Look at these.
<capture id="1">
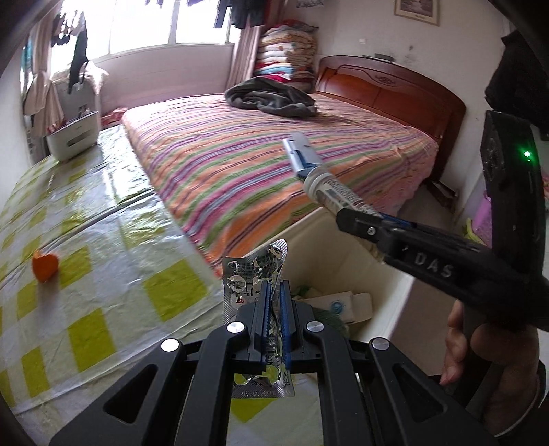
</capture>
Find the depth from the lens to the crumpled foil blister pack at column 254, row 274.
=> about 5.4 in
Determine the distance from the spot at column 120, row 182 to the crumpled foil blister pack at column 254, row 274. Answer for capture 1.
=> about 14.3 in
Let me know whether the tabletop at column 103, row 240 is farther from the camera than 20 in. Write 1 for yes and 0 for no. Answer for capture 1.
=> 0
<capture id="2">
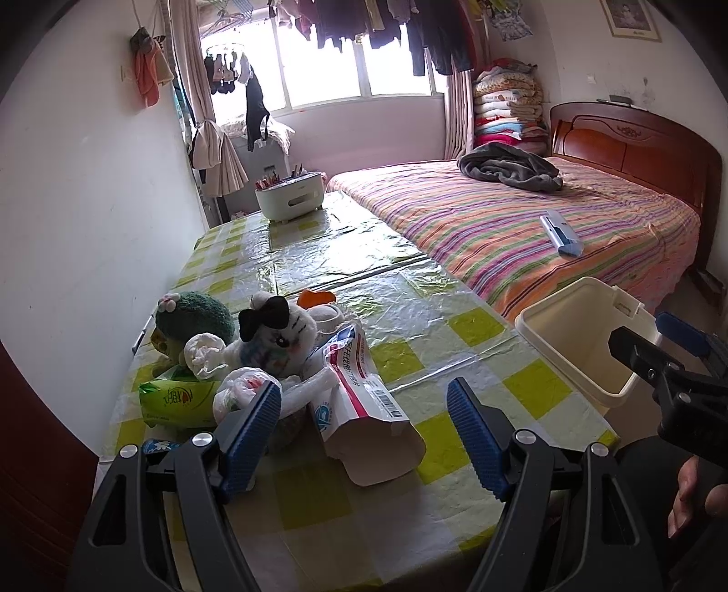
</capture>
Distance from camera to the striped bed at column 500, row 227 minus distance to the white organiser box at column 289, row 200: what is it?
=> about -9.4 in
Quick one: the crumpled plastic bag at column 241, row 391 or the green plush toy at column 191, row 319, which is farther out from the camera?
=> the green plush toy
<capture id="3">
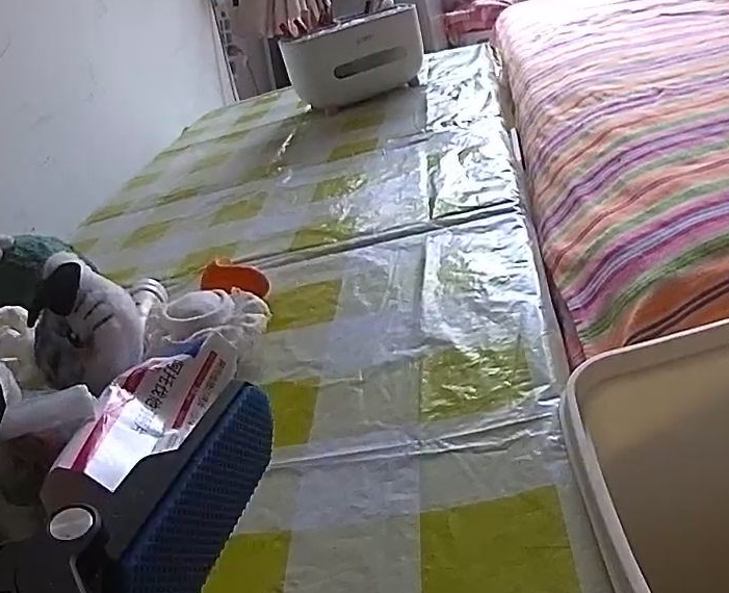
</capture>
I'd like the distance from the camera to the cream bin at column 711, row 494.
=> about 11.4 in
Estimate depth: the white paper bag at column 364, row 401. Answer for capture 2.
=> about 7.9 in
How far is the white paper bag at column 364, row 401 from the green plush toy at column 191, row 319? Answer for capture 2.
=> about 9.2 in
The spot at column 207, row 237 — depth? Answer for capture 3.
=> about 24.1 in
